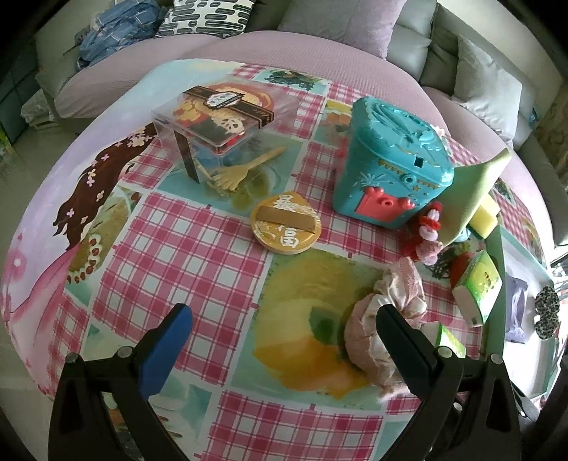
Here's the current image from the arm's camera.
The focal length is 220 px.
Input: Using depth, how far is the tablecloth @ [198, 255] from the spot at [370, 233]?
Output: 14.5cm
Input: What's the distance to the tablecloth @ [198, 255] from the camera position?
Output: 15.4cm
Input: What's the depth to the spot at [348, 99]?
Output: 28.6cm
